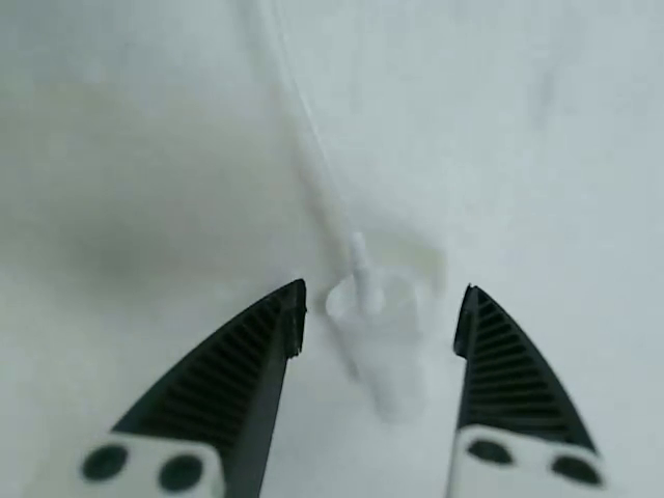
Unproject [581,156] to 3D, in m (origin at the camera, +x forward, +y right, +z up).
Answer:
(0.146, 0.074, 0.029)

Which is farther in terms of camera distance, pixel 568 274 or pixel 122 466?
pixel 568 274

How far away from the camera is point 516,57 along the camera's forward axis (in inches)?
5.36

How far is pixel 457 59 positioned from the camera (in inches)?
5.37

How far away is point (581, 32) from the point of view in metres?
0.14

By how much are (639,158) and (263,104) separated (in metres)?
0.12

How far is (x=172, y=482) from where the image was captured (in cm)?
7.2

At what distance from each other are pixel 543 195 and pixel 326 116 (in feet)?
0.24

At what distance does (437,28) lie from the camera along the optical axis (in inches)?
5.26

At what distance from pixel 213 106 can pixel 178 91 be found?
0.01 m

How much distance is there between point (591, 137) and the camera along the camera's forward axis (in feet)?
0.47

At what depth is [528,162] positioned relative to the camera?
14.7cm

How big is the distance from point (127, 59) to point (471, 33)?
0.326 ft

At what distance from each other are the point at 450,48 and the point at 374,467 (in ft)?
0.53

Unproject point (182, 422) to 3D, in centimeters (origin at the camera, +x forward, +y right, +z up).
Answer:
(8.6, -2.9, -3.2)

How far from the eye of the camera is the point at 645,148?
0.14 metres

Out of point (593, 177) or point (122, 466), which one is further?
point (593, 177)

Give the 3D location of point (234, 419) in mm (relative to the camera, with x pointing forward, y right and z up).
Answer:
(89, -21, -32)

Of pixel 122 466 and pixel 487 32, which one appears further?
pixel 487 32

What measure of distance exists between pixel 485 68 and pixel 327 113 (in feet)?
0.16

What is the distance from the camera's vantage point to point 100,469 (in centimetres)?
7.3
